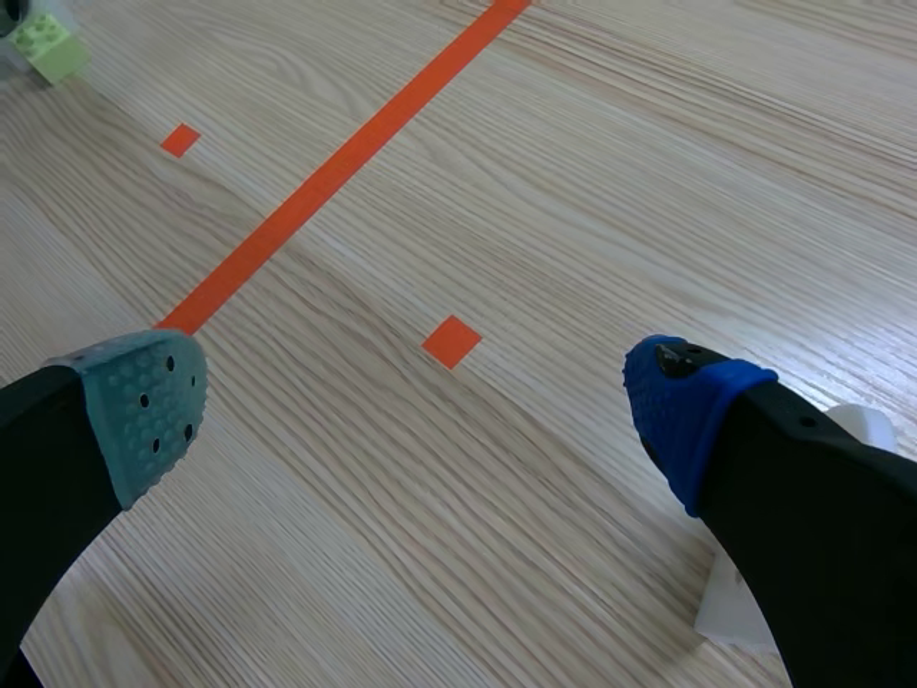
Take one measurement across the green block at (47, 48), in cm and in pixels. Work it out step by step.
Physical span ≈ 3.1 cm
Edge pixels: (31, 64), (67, 30)
Span in pixels = √((67 − 31)² + (64 − 30)²) = 50 px
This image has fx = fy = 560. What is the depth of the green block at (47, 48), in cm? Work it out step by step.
Depth = focal length × physical span ÷ span in pixels = 560 × 3.1 ÷ 50 = 34.7 cm
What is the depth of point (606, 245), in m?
0.26
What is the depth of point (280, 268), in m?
0.28
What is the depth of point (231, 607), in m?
0.22
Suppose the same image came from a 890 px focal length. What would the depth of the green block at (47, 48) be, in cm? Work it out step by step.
Depth = focal length × physical span ÷ span in pixels = 890 × 3.1 ÷ 50 = 55.2 cm
